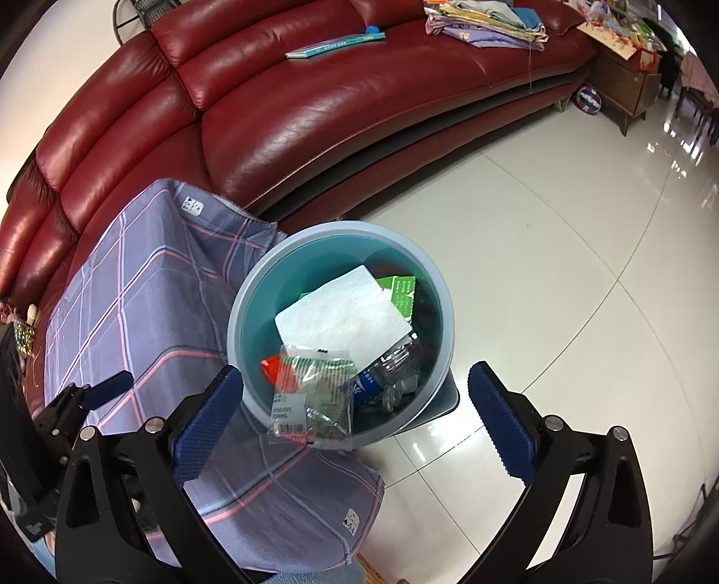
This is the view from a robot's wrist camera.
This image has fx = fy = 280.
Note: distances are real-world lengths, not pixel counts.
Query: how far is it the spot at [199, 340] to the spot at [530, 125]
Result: They're about 1.354 m apart.
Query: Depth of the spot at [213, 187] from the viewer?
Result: 0.466 m.
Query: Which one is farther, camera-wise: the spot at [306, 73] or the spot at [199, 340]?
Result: I think the spot at [306, 73].
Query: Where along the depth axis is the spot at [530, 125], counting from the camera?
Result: 0.864 m.
